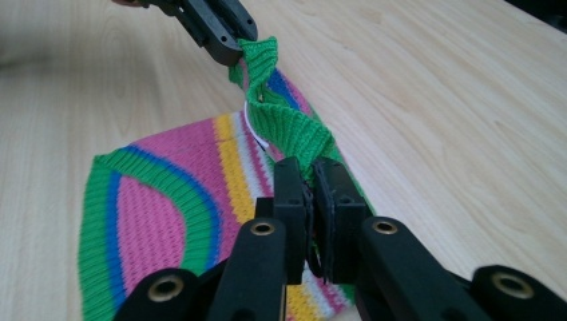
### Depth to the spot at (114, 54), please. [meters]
0.297 m.

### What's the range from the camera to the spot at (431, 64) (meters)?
0.295 m.

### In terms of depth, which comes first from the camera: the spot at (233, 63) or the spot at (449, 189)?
The spot at (233, 63).

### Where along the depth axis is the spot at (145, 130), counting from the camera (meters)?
0.236 m.

